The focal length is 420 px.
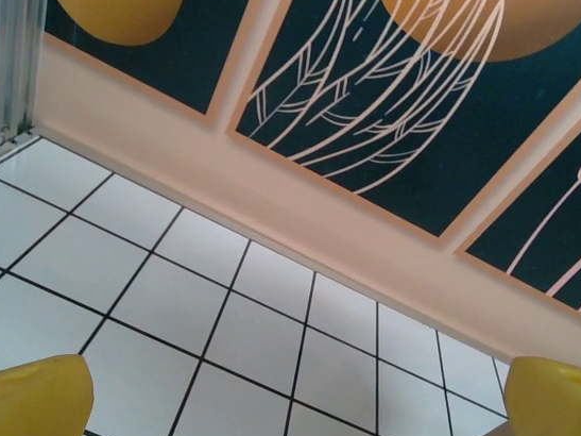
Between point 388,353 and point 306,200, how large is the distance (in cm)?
22.5

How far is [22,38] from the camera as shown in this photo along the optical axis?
49.6 cm

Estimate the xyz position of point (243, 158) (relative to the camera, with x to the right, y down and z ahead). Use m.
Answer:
(-0.062, -0.078, 0.556)

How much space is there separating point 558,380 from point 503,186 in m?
0.49

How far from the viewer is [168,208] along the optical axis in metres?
0.54

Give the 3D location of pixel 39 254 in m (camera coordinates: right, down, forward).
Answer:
(-0.249, 0.036, 0.414)

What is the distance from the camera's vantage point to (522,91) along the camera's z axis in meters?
0.46

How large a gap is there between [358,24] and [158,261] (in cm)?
33.8

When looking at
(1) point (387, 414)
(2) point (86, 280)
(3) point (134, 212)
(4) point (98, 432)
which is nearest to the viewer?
(4) point (98, 432)

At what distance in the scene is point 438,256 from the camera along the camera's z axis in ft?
1.92

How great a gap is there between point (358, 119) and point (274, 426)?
1.137 feet

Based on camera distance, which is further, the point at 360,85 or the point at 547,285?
the point at 547,285

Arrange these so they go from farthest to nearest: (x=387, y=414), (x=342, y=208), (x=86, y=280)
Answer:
(x=342, y=208)
(x=387, y=414)
(x=86, y=280)

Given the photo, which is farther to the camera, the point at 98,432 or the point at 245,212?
the point at 245,212

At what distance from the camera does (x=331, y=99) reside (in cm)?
49.6

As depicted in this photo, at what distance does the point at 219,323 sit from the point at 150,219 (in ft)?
0.53

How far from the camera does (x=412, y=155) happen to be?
0.52m

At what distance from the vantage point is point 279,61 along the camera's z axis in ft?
1.58

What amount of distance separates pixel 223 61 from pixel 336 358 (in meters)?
0.37

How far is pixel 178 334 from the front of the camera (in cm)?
41.7

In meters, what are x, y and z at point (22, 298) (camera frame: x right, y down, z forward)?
(-0.241, 0.072, 0.374)

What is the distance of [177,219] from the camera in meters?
0.54

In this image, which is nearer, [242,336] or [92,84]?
[242,336]
